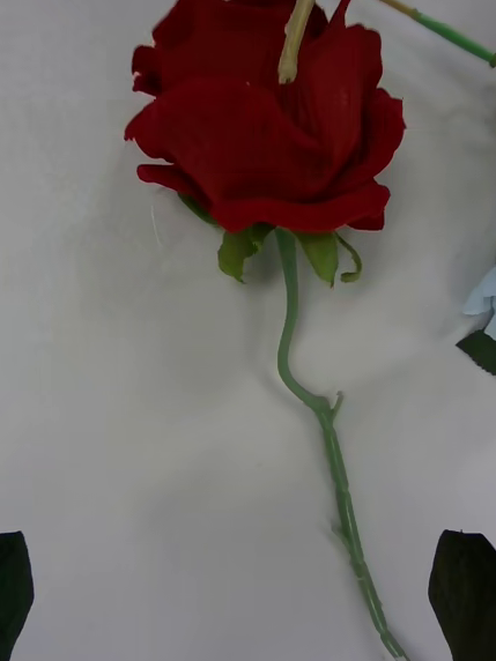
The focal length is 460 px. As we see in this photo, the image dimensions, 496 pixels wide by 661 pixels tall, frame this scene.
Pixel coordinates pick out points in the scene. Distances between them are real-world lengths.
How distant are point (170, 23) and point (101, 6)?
0.064 meters

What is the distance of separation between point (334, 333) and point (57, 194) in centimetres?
12.1

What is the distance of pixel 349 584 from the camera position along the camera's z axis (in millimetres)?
204

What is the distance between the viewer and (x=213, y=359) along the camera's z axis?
0.594ft

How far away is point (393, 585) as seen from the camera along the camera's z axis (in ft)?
0.687

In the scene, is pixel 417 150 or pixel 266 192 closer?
pixel 266 192

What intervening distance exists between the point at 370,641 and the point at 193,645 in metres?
0.081

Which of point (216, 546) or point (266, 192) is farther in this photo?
point (216, 546)

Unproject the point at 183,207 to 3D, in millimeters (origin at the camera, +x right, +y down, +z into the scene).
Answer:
(-25, -48, 173)

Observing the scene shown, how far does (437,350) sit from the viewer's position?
0.665 ft

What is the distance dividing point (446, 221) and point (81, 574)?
21.1 cm

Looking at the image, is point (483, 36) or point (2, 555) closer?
point (2, 555)

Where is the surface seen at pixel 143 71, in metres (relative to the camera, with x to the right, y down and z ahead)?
(-0.029, -0.073, 0.124)

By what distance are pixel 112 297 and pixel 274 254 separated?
66mm

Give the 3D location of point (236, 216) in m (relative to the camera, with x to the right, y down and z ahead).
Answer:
(-0.003, -0.032, 0.128)

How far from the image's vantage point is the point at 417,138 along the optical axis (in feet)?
0.626

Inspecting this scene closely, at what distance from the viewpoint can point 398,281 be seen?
0.195 m

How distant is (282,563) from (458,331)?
0.418ft

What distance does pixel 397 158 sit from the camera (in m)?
0.190

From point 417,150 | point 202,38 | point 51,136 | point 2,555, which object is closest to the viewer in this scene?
point 2,555

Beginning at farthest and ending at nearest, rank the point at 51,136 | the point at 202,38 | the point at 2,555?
the point at 51,136 > the point at 202,38 > the point at 2,555

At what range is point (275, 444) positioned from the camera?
19.0cm

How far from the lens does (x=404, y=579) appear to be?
0.690ft
